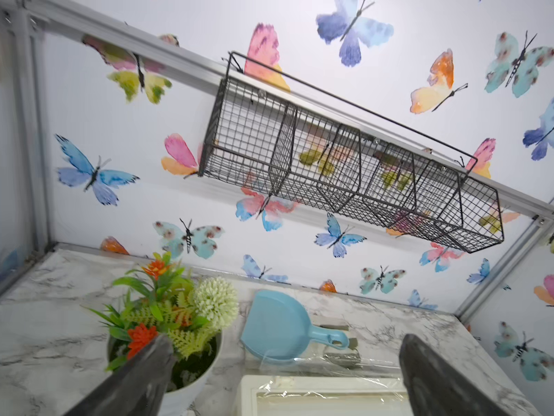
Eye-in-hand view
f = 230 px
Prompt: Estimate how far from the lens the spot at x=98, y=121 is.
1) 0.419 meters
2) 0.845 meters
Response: 1

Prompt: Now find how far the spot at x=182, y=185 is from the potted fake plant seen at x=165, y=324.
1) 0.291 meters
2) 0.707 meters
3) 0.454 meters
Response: 1

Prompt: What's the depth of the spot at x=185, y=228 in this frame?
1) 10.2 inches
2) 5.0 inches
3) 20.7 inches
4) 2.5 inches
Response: 3

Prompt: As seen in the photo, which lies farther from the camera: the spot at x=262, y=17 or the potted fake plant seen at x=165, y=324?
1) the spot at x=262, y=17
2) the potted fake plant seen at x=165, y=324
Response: 1

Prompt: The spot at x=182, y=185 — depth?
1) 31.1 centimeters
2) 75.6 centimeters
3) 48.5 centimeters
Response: 3

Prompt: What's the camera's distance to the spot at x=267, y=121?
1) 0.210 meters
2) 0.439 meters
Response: 2

